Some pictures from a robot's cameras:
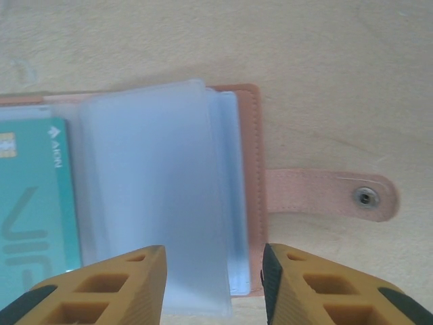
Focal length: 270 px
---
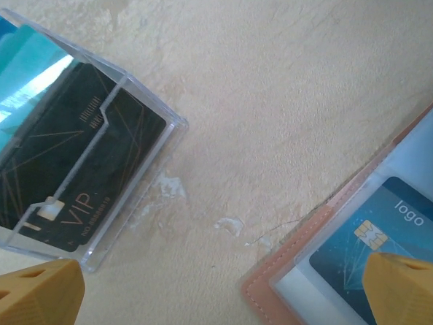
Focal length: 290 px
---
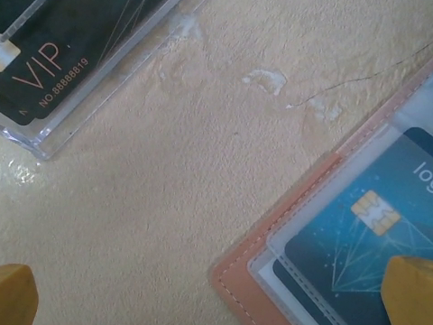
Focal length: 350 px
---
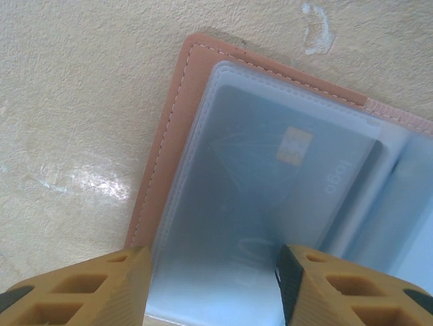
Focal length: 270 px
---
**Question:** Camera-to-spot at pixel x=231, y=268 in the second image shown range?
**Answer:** 14.1 cm

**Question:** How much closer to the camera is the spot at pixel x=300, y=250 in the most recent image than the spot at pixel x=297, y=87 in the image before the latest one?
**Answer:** 3.8 cm

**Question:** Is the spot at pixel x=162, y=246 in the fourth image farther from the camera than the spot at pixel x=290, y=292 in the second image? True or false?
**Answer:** false

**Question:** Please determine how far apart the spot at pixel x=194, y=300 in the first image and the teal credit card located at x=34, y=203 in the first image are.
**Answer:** 8.6 cm

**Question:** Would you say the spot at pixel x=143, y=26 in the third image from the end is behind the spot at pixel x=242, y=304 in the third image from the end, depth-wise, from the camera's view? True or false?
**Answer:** true

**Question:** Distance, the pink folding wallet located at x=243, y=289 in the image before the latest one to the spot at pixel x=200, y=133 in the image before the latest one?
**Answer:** 5.5 cm

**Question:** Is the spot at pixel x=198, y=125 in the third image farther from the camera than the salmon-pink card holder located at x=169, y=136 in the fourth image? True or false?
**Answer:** true

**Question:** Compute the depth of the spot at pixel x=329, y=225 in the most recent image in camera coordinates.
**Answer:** 9.1 cm

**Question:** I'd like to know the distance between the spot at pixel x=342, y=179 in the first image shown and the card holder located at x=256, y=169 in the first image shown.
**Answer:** 4.2 cm

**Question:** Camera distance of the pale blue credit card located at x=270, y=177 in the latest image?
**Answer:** 8.9 cm

